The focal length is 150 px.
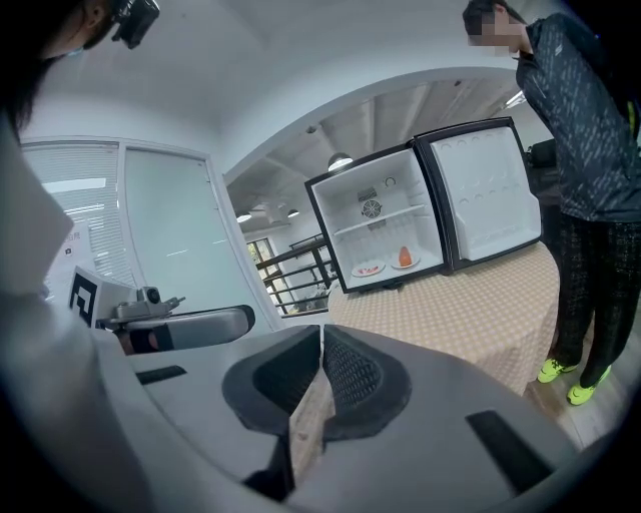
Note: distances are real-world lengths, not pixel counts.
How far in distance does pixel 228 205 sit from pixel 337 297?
63.14 inches

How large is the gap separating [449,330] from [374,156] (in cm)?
54.9

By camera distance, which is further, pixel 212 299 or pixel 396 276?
pixel 212 299

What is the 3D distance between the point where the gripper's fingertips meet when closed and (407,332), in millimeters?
354

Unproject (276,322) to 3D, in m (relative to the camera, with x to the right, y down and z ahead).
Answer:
(-0.529, 0.819, 1.653)

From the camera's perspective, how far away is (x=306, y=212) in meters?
4.301

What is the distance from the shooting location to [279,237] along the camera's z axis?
4588 mm

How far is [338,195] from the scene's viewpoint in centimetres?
71.5

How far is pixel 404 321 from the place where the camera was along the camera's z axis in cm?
37.4

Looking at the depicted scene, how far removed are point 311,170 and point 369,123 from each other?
6.713 feet

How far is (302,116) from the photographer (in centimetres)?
115.9

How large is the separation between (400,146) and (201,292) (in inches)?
65.00

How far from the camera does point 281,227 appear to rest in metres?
4.605

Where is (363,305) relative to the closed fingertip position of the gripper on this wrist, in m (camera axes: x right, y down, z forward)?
(0.162, 0.145, 0.437)

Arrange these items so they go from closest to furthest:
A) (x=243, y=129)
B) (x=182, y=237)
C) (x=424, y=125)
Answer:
(x=182, y=237), (x=243, y=129), (x=424, y=125)

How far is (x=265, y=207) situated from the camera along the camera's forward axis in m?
4.315

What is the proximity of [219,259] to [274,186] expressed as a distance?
3.328 meters

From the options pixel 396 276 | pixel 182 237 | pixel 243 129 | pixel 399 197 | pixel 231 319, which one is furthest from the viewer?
pixel 243 129

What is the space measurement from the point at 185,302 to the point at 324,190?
1.342m

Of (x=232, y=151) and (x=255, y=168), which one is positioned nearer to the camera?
(x=232, y=151)

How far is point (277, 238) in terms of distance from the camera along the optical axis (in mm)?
4602

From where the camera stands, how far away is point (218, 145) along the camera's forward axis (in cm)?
150.7

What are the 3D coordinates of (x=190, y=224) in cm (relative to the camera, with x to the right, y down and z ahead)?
(-122.9, -26.0, 114.9)

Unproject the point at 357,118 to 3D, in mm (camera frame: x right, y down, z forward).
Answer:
(869, -3311, 2972)

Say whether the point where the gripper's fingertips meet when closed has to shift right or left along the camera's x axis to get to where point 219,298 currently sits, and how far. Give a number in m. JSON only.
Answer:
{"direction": "left", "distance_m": 0.963}

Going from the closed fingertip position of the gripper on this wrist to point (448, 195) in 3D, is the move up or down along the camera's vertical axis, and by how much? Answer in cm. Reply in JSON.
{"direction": "up", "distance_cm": 22.7}

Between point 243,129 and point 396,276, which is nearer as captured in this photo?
point 396,276
